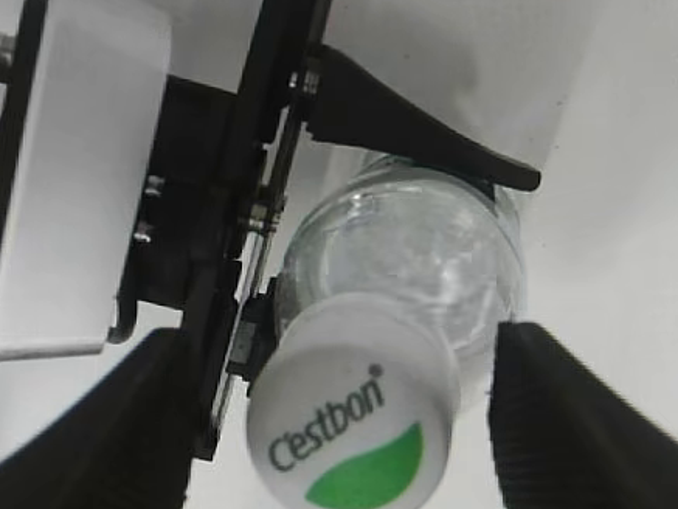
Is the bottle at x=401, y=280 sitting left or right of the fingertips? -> Right.
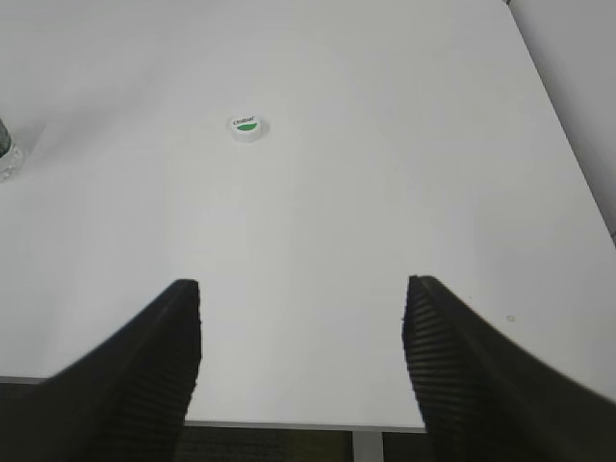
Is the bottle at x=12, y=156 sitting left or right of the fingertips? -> Left.
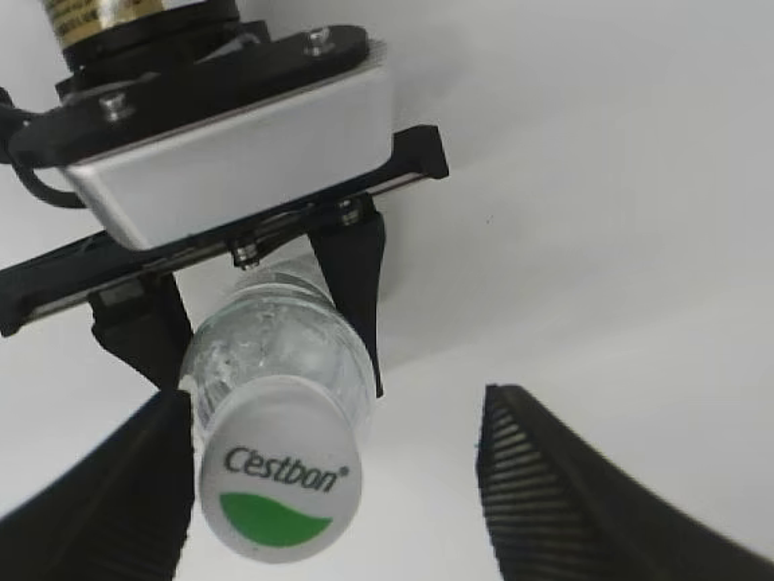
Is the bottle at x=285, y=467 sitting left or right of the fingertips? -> Left.
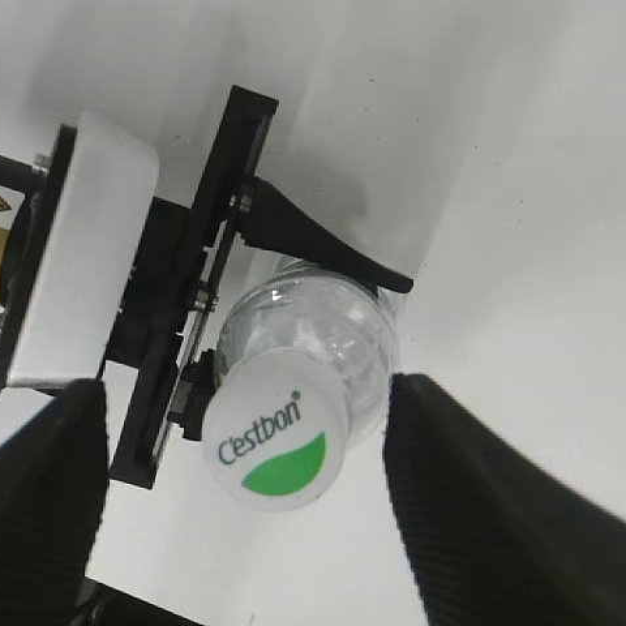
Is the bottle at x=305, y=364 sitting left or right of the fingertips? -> Right.
